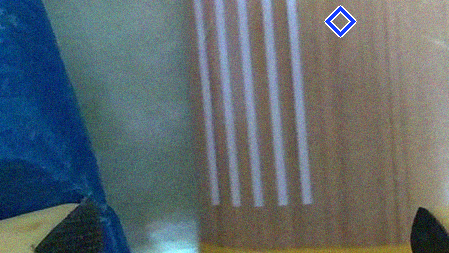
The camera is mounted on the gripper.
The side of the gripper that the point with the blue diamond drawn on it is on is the right.
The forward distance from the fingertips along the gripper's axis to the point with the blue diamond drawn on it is 2.2 cm.
